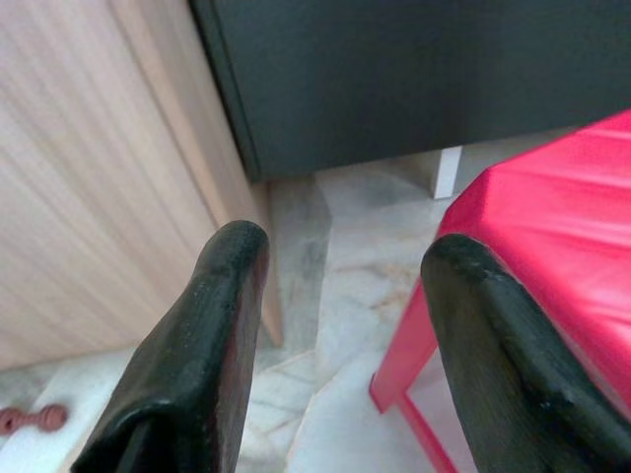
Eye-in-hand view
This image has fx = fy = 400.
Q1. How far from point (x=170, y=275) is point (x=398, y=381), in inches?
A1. 12.1

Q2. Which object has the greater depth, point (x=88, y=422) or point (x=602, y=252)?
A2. point (x=88, y=422)

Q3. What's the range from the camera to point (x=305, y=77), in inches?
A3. 20.1

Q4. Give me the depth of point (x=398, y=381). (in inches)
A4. 19.1

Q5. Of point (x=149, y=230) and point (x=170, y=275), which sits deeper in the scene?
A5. point (x=170, y=275)

